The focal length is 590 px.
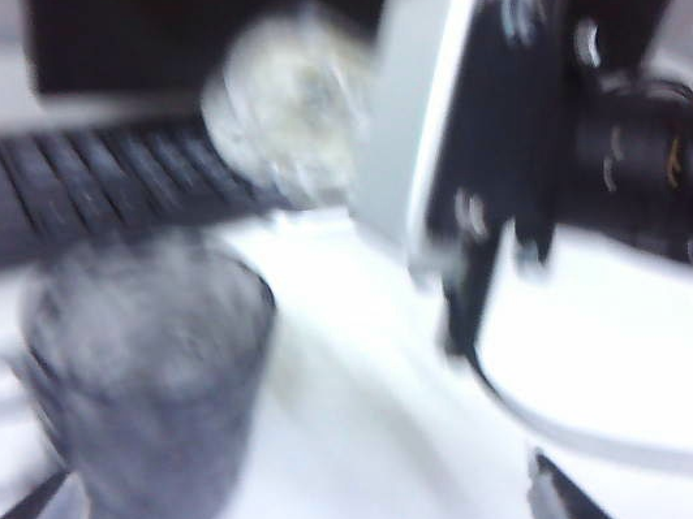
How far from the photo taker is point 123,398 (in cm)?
16.4

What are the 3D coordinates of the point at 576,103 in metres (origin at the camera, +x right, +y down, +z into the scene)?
(0.069, -0.047, 0.175)

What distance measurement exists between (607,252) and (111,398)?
0.403 meters

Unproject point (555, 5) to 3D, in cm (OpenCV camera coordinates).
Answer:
(4.7, -5.7, 13.1)

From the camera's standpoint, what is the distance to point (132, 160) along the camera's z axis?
39.0cm

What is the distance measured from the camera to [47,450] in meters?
0.248

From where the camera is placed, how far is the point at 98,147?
395mm

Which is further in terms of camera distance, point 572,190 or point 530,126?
point 572,190

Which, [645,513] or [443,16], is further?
[645,513]

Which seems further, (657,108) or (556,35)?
(657,108)

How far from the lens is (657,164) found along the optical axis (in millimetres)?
172

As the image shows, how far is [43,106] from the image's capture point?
15.83 inches

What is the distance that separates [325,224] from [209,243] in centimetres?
8.4

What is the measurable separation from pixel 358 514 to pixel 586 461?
0.124m

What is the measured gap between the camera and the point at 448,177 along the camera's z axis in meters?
0.131

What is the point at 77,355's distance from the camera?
206mm

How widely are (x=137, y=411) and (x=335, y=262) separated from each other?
0.230 metres
